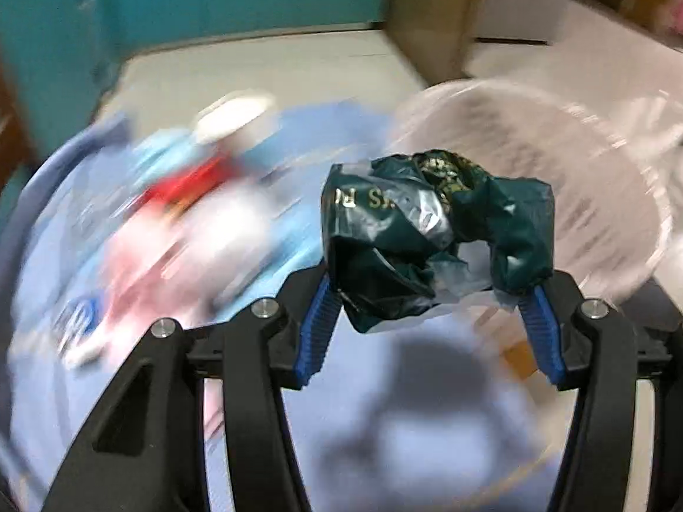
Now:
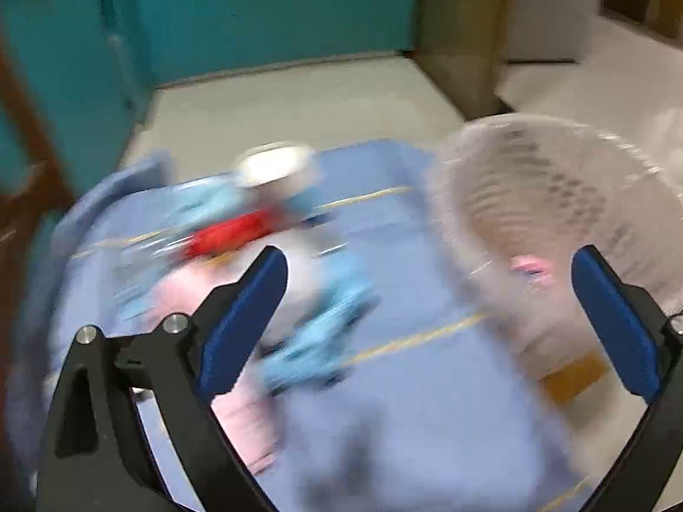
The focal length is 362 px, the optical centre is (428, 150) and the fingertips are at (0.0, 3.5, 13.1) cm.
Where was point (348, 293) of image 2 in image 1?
[301, 247]
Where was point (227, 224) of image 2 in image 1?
[181, 176]
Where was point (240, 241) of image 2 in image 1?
[193, 195]
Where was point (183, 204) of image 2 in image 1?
[141, 162]
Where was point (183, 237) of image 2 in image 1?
[139, 192]
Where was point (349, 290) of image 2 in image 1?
[302, 244]
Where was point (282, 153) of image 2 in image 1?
[243, 104]
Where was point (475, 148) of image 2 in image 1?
[436, 110]
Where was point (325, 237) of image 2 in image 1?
[281, 193]
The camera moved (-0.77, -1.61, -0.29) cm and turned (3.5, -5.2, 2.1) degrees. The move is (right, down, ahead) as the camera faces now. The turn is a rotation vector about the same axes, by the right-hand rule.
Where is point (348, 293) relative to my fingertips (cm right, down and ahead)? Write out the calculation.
Same point in image 1: (301, 247)
Lens distortion: too large to triangulate
Depth ≈ 25.4 cm
Right of the camera ≈ -6.0 cm
Down from the camera ≈ 10.9 cm
Offset = (right, down, depth) − fingertips = (-6.0, 10.9, 25.4) − (0.0, 3.5, 13.1) = (-6.0, 7.4, 12.3) cm
If I closed now, would that point be between the fingertips? no
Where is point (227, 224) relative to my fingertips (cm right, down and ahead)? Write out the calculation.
Same point in image 1: (181, 176)
Lens distortion: too large to triangulate
Depth ≈ 22.9 cm
Right of the camera ≈ -14.5 cm
Down from the camera ≈ 5.4 cm
Offset = (right, down, depth) − fingertips = (-14.5, 5.4, 22.9) − (0.0, 3.5, 13.1) = (-14.5, 1.9, 9.8) cm
If I closed now, would that point be between the fingertips? no
